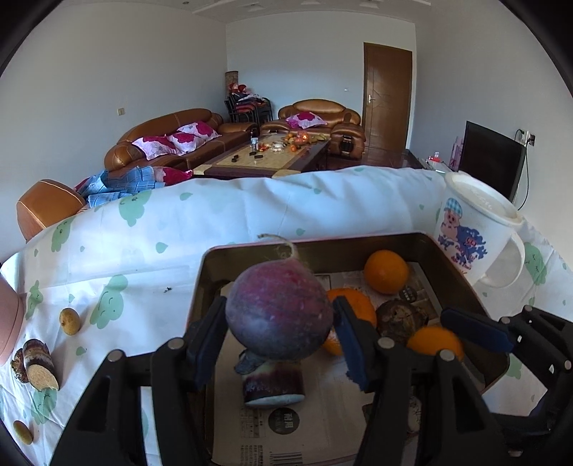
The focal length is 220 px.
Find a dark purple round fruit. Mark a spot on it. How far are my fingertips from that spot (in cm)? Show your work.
Where the fingertips would meet: at (279, 302), depth ~ 13.1 cm
Dark purple round fruit: at (279, 309), depth ~ 7.9 cm
Forward = object depth - fingertip depth = 7.9 - 13.1 = -5.2 cm
Right of the fingertips ~ 0.0 cm
Down from the fingertips ~ -1.1 cm
Distance = sqrt(forward**2 + right**2 + down**2) = sqrt((-5.2)**2 + 0.0**2 + (-1.1)**2) = 5.3 cm
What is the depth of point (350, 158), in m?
2.86
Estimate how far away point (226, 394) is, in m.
0.12
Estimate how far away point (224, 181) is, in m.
0.23
